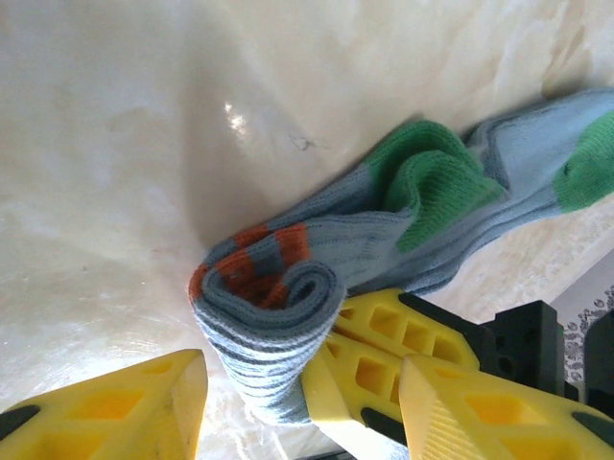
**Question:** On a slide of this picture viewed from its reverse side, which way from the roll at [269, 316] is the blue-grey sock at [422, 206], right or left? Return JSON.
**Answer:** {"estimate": "left"}

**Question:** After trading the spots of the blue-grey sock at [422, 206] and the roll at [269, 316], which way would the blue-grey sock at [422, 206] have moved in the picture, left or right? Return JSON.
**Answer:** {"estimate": "left"}

